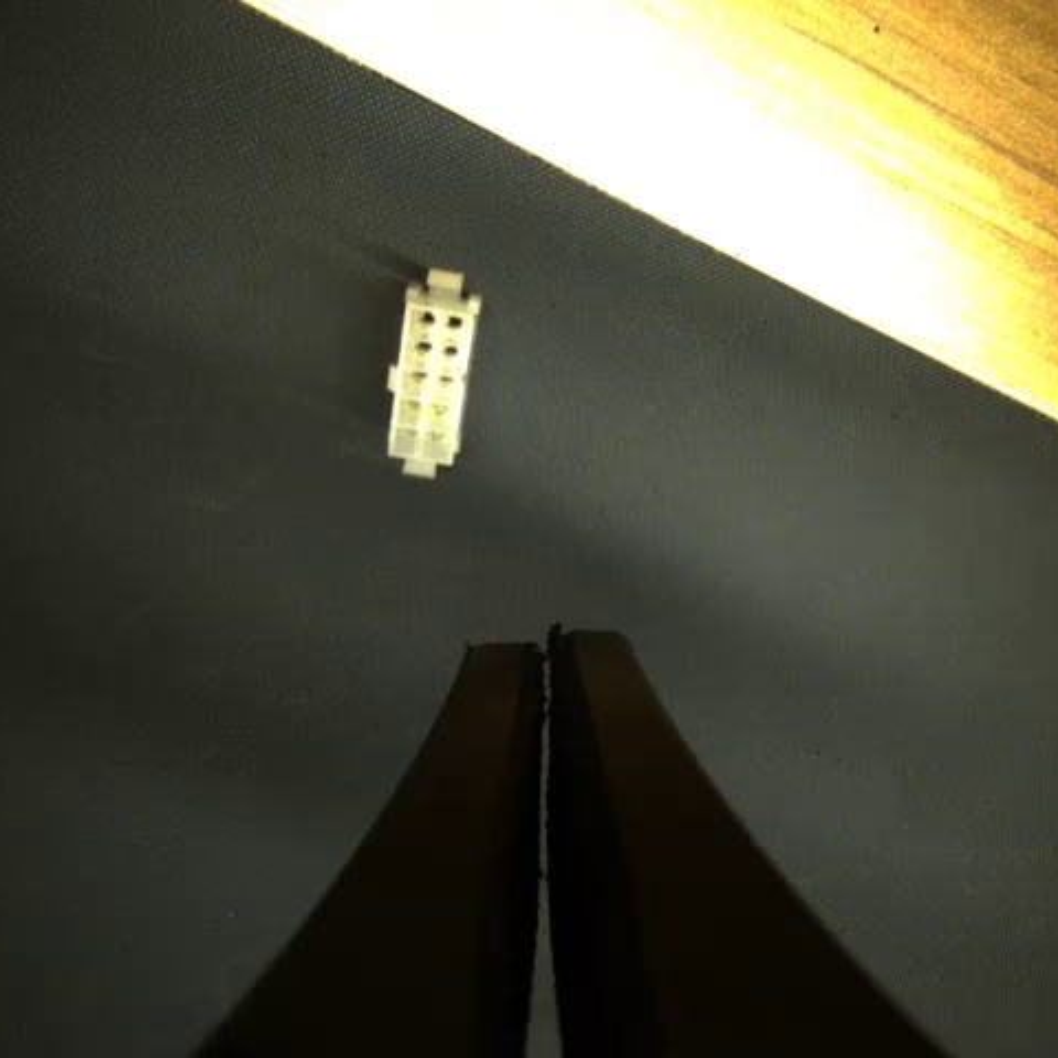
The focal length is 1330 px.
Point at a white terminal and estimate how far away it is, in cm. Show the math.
Location: (428, 384)
Opposite edges: (415, 473), (445, 271)
Size in pixels = sqrt((445 - 415)**2 + (473 - 271)**2) = 204 px
Real size ~ 3.1 cm
Depth = focal length * real size / size in pixels = 1330 * 3.1 / 204 = 20.2 cm
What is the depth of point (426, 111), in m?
0.192
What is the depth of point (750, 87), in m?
0.199
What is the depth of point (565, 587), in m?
0.212
